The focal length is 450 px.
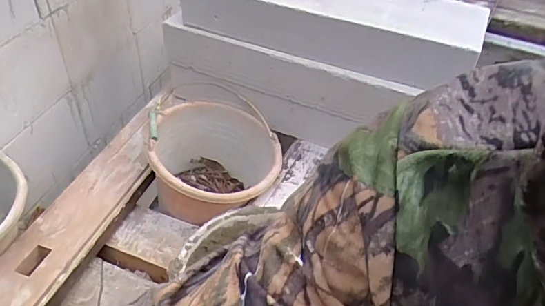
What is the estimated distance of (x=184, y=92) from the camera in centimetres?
110.4

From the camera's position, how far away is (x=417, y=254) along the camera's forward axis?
186 mm

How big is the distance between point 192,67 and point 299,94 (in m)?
0.27

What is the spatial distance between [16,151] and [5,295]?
0.42 meters

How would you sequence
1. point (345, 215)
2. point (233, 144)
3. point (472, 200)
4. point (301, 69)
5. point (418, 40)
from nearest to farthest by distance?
point (472, 200), point (345, 215), point (418, 40), point (301, 69), point (233, 144)

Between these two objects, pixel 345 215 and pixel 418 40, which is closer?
pixel 345 215

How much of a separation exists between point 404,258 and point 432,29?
71.0 centimetres

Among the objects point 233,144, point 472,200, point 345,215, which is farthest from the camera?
point 233,144

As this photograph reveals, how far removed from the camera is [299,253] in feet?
0.73

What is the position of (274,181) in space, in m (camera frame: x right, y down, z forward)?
(0.005, 0.059, 0.927)

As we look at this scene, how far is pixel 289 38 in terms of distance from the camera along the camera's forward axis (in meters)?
0.85

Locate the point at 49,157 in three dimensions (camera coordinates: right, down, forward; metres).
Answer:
(-0.564, 0.011, 1.139)

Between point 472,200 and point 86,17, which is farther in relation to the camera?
point 86,17

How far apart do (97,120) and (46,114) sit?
19.8 cm

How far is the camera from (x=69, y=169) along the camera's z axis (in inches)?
47.73

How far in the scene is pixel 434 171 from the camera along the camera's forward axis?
0.19 metres

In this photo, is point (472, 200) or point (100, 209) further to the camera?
point (100, 209)

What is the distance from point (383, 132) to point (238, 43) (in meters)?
0.77

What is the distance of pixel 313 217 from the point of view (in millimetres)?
214

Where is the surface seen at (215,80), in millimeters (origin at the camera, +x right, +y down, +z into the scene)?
(-131, -167, 1036)

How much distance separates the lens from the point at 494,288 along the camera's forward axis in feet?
0.60

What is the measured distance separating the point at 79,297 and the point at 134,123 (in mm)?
429

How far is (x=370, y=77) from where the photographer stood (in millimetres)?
859
